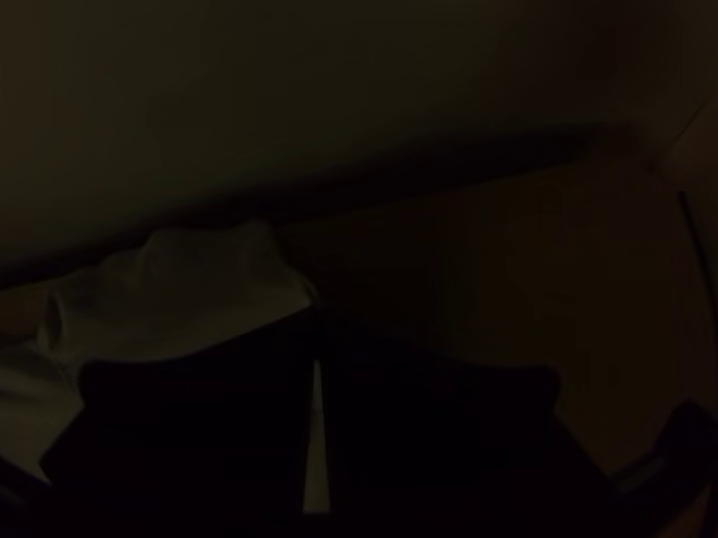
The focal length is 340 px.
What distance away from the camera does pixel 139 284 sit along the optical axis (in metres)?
0.160

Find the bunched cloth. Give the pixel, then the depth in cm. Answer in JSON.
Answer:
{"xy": [190, 284], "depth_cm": 16.3}

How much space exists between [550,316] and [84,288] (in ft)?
0.935

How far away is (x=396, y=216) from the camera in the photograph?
205 millimetres

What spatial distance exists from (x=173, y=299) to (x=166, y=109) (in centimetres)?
9.7

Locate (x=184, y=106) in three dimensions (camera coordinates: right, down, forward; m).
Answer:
(-0.080, -0.075, 0.131)

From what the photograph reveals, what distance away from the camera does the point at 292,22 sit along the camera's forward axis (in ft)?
0.351

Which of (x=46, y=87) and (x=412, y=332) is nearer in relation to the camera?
(x=46, y=87)

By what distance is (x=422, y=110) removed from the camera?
0.597 ft

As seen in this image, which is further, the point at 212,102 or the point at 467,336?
the point at 467,336

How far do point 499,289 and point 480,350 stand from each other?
3.7 cm

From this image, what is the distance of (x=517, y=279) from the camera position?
7.61 inches

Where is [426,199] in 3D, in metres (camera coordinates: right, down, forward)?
(0.042, -0.042, 0.208)

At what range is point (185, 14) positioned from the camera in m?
0.087

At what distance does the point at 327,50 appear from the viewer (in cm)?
12.6

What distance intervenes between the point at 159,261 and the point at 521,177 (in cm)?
23.4

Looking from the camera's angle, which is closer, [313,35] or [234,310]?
[313,35]

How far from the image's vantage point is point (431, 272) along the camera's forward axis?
0.640 ft
